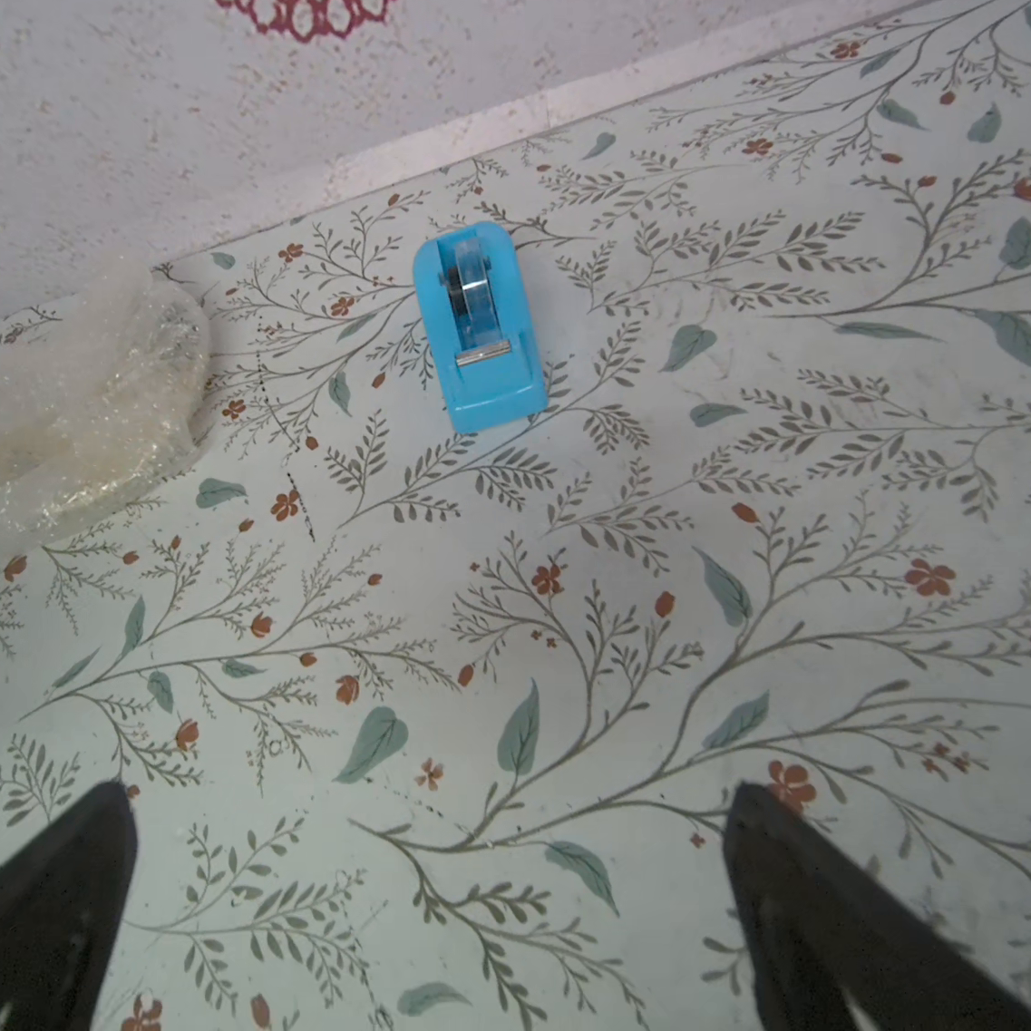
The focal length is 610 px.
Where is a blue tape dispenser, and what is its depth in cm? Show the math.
Pixel: (465, 266)
Endpoints: (428, 339), (530, 314)
Apparent size = √((530 − 428)² + (339 − 314)²) = 105 px
Actual size ≈ 5.3 cm
Depth = focal length × actual size ÷ apparent size = 610 × 5.3 ÷ 105 = 30.8 cm
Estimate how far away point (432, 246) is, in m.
0.326
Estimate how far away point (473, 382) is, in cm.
29.2
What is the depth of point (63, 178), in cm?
45.3
